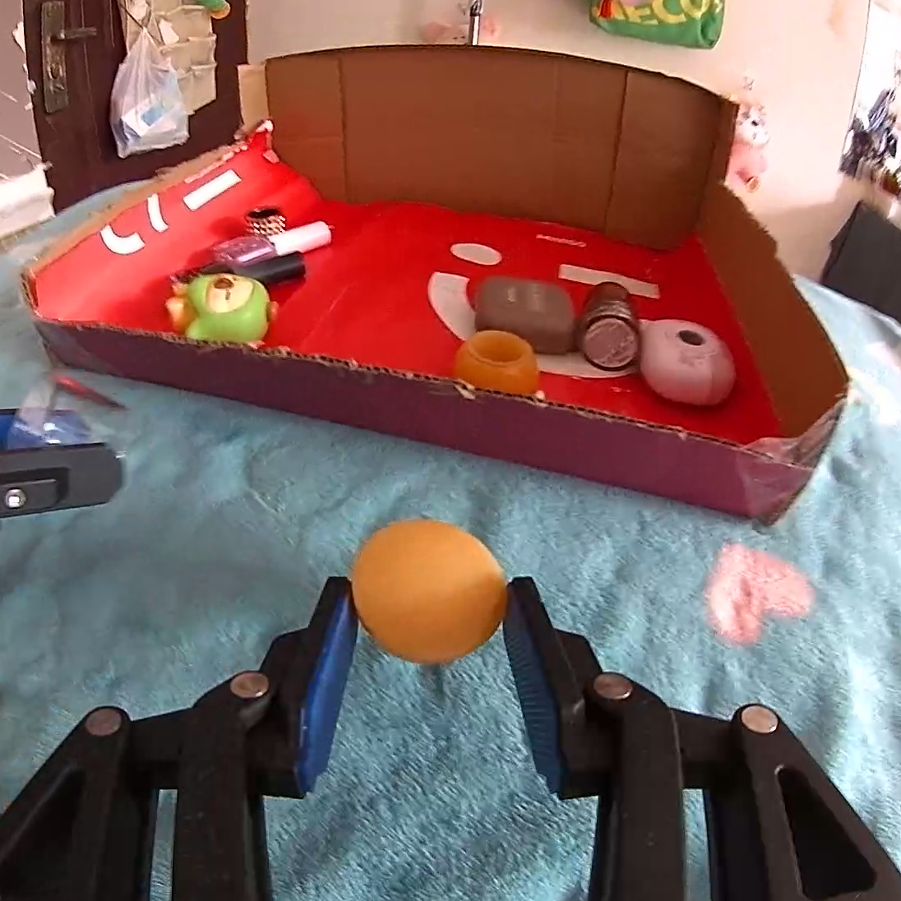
2 centimetres: is the orange egg-shaped ball wider than that?
(A) Yes
(B) No
Answer: (A) Yes
